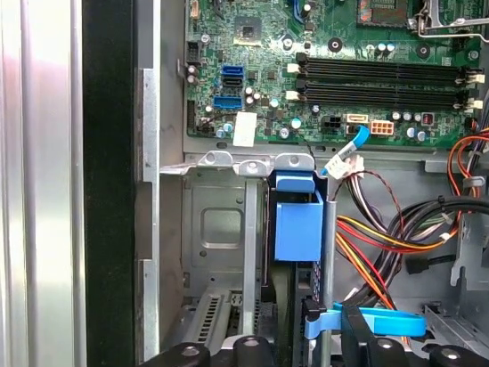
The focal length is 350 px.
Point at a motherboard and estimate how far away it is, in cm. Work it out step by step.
Pixel: (312, 48)
Opposite edges: (186, 52), (478, 58)
Apparent size = √((478 − 186)² + (58 − 52)²) = 292 px
Physical size ≈ 24.2 cm
Depth = focal length × physical size ÷ apparent size = 350 × 24.2 ÷ 292 = 29.0 cm
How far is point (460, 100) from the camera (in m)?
0.290
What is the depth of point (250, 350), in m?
0.104
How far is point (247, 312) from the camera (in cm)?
16.2
